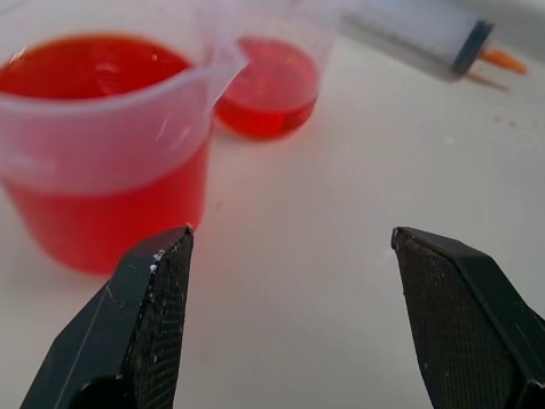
measured depth of pixel <52, 177> = 14.2 centimeters
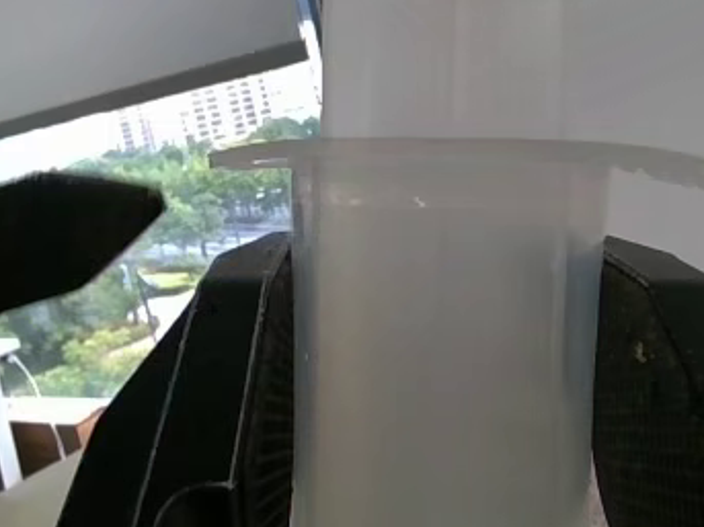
measured depth of pixel <364, 249> = 8.5 centimeters
